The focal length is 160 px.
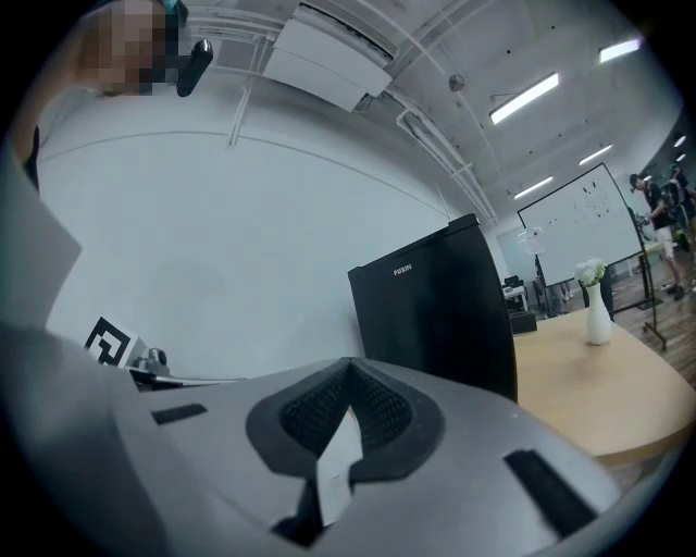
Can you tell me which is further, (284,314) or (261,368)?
(284,314)

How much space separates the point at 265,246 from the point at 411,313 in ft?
1.962

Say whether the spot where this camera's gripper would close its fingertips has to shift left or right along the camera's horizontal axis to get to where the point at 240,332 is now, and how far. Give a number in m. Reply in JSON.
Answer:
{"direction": "left", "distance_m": 0.368}

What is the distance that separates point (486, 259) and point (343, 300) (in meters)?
0.589

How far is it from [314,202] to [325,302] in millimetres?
551

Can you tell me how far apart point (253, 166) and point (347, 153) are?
2.838 feet

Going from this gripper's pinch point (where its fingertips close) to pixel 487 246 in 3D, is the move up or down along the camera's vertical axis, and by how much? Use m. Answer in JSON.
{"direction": "up", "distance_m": 0.121}

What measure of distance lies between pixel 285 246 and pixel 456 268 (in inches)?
25.04

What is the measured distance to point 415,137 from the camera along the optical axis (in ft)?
4.953

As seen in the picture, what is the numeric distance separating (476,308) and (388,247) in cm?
84.6

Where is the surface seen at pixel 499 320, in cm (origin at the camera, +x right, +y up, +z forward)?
(30.9, -8.8, 26.6)

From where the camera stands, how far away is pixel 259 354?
0.496 meters

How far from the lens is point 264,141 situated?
0.781 metres

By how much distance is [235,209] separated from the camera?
59.2cm

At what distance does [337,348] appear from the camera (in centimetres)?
66.5

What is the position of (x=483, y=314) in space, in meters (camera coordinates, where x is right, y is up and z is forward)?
(0.283, -0.079, 0.290)

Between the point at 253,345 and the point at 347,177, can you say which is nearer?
the point at 253,345

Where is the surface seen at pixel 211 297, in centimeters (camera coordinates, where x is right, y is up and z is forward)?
(-47.5, -6.7, 46.3)

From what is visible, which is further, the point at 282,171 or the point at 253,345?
the point at 282,171

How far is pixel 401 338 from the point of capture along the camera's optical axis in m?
0.426

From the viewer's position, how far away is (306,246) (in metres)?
0.738

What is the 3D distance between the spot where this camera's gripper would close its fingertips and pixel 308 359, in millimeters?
565

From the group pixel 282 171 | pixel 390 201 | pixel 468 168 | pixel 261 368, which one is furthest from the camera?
pixel 468 168

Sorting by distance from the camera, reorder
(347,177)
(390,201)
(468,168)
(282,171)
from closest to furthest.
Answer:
1. (282,171)
2. (347,177)
3. (390,201)
4. (468,168)

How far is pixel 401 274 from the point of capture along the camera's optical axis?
429 mm

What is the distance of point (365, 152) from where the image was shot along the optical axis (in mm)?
1440

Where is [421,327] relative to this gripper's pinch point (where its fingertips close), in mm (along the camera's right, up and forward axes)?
(186, -74, 282)
